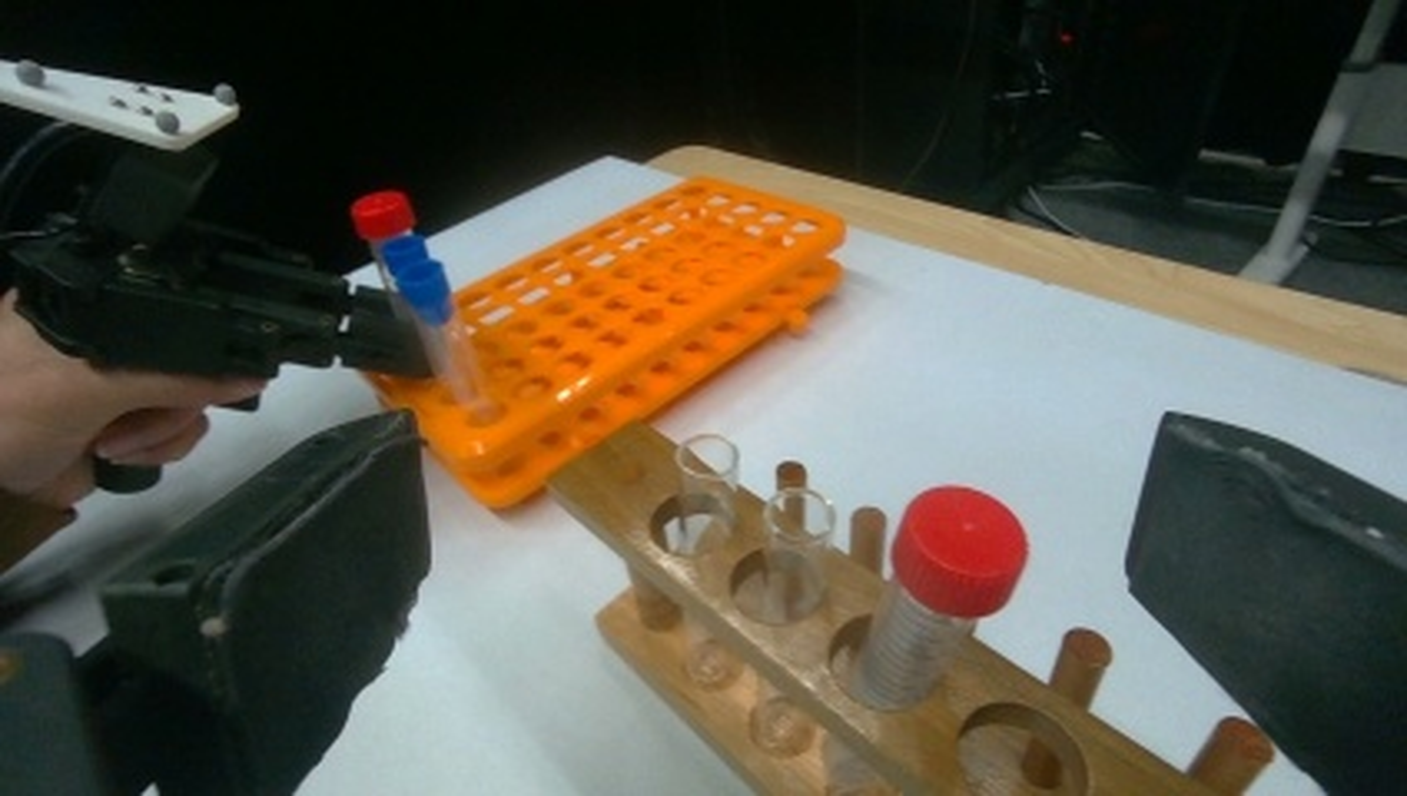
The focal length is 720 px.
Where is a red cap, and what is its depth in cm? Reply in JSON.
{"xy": [960, 542], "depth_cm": 11.7}
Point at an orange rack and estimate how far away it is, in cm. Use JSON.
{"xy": [602, 323], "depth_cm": 34.3}
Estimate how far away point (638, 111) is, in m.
1.53
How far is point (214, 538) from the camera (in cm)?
6.3
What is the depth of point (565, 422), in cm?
31.1
